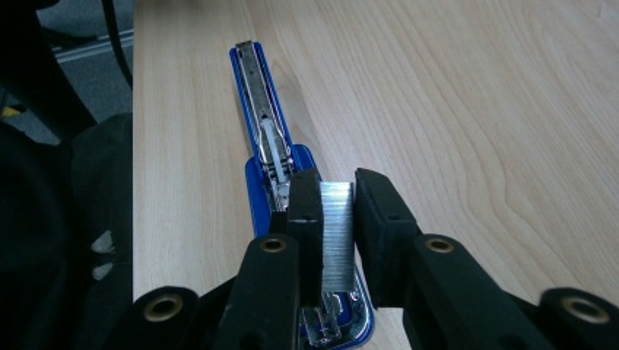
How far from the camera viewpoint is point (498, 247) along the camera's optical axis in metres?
0.20

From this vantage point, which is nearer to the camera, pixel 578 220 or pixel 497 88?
pixel 578 220

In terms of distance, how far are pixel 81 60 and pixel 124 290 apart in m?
1.32

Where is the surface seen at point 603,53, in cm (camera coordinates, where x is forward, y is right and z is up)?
(25.7, 23.9, 9.9)

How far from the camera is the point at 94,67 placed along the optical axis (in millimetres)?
1209

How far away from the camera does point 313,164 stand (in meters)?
0.22

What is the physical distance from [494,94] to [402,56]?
80 mm

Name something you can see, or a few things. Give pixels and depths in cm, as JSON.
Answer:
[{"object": "blue stapler", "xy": [272, 158], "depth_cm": 20.0}, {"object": "wooden table", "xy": [475, 110], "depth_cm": 24.2}]

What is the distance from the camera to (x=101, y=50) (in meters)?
1.25

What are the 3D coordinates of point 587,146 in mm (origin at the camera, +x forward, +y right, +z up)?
(221, 196, 20)

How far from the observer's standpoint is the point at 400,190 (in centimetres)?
21.8

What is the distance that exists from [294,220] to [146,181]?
201mm

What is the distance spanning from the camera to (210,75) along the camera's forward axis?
281mm

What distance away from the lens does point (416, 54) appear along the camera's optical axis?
27.2cm

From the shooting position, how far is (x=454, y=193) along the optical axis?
214 mm

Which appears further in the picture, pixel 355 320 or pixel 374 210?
pixel 355 320

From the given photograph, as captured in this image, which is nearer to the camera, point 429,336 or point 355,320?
point 429,336

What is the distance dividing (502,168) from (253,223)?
175 millimetres
